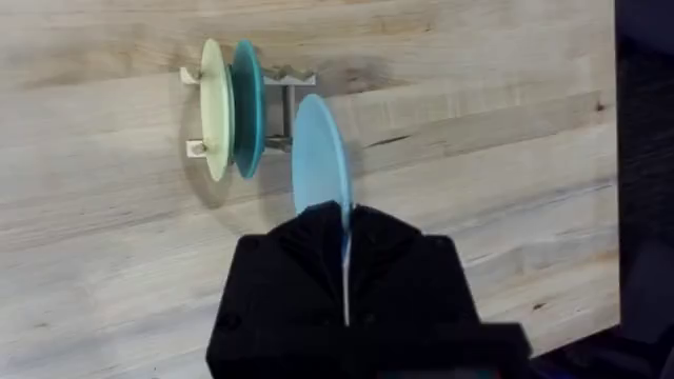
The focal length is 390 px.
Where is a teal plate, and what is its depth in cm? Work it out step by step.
Location: (250, 106)
Edge pixels: (246, 40), (251, 177)
Span in pixels = √((251 - 246)² + (177 - 40)²) = 137 px
Real span ≈ 10.5 cm
Depth = focal length × real span / span in pixels = 390 × 10.5 / 137 = 29.9 cm
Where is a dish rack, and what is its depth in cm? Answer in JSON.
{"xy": [282, 106], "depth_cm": 39.5}
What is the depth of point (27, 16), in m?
0.324
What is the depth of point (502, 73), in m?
0.467
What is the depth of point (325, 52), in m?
0.401
